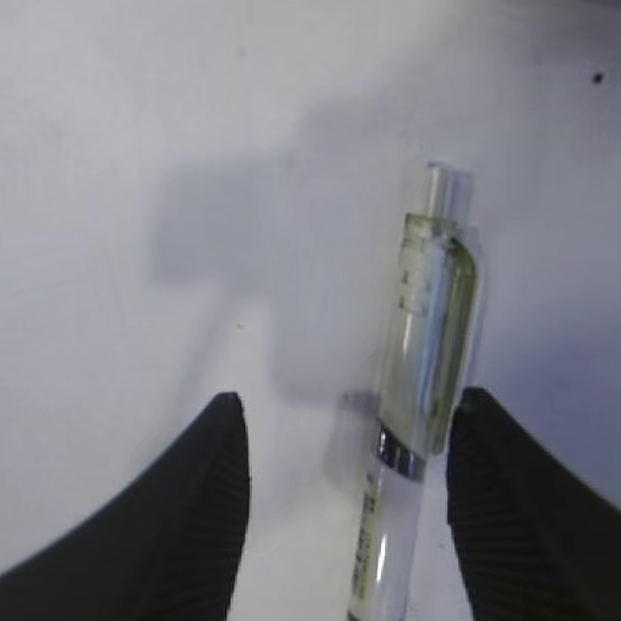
the pen located at (437, 285) distance from fingertips (cm): 3.0
